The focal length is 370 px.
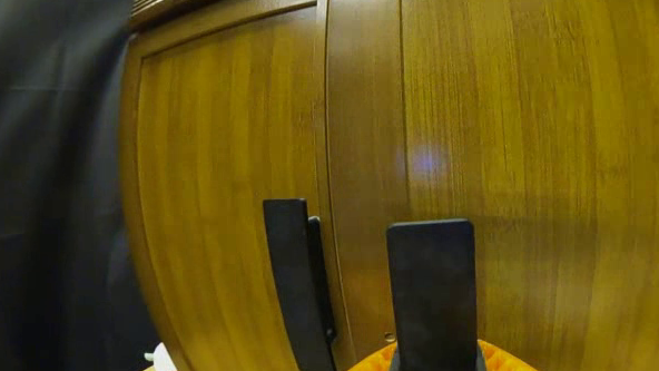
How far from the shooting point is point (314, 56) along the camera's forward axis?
0.658 ft

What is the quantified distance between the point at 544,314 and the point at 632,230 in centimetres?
7.3

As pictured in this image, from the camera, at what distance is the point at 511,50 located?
145 mm

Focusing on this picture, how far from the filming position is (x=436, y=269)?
0.388 feet

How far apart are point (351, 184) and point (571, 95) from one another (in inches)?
4.72

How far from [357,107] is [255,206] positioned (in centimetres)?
10.8

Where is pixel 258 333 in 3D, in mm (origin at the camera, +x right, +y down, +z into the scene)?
(-60, 124, 246)

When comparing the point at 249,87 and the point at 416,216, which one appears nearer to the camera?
the point at 416,216

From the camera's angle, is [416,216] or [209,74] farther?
[209,74]

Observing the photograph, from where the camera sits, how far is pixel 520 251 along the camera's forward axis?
0.503 ft

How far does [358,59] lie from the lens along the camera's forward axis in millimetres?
156

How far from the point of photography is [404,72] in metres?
0.16

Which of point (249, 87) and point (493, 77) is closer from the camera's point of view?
point (493, 77)

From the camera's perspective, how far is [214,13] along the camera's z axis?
0.730 feet

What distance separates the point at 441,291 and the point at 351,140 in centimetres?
8.3

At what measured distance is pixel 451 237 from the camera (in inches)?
4.63

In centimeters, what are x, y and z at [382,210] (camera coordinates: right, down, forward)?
(2.4, 1.3, 15.9)

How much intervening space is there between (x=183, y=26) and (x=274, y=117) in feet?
0.41

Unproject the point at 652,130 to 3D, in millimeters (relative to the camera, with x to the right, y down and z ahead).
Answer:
(168, -34, 129)

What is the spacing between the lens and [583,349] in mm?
149

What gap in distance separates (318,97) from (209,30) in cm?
11.0
